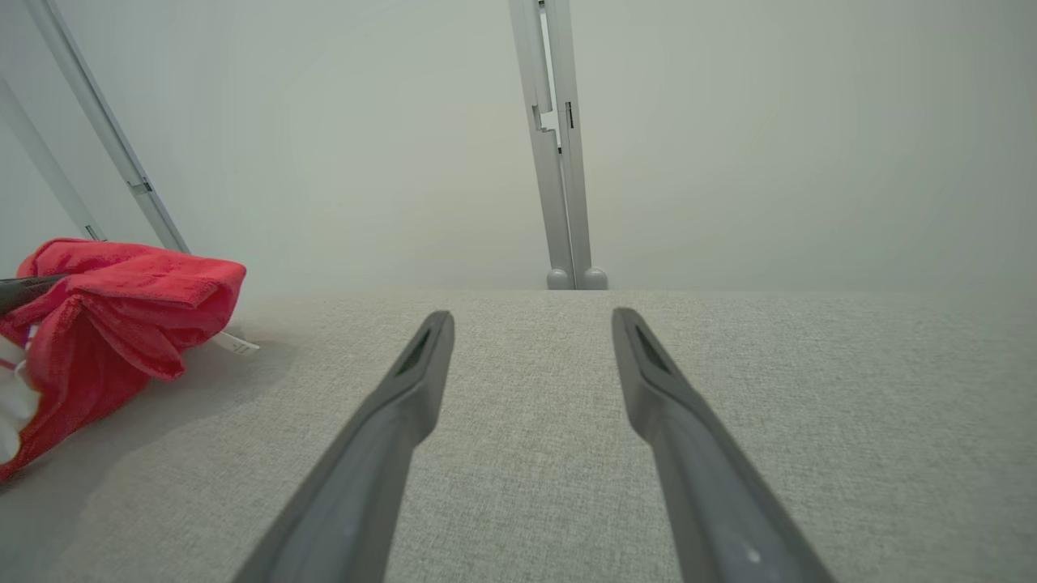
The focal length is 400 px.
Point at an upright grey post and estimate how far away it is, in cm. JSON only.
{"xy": [559, 163], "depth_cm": 60.5}
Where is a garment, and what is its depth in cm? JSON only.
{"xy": [113, 300], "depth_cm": 25.5}
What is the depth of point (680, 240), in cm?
60.1
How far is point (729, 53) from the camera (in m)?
0.468
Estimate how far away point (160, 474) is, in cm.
24.6
